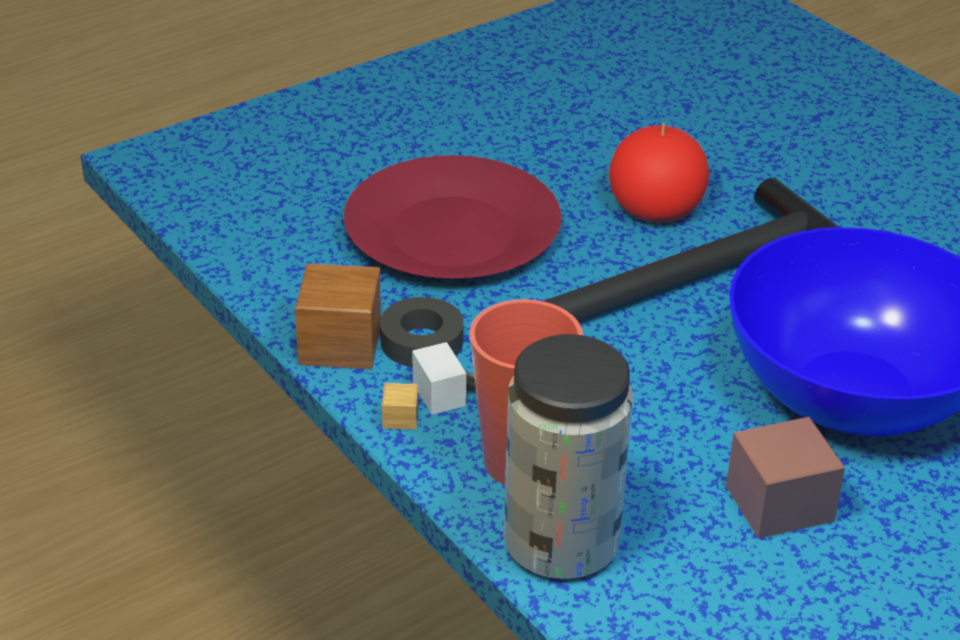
Prompt: How far into the scene is the block located at (400, 406), counting from the camera?
Response: About 1.19m

Prompt: From the camera, how far is the jar located at (566, 455)?
Response: About 1.02m

Prompt: What distance is the plate located at (452, 216) from the camera at?
Response: About 1.41m

Prompt: What depth would a depth sensor at the camera report for the spot at (732, 243)?
Response: About 1.35m

Prompt: Depth check: which is nearer the camera, the spot at (743, 463) or the spot at (382, 181)?
Response: The spot at (743, 463)

Prompt: How far away from the viewer does the spot at (454, 474) sit?
Response: About 1.17m

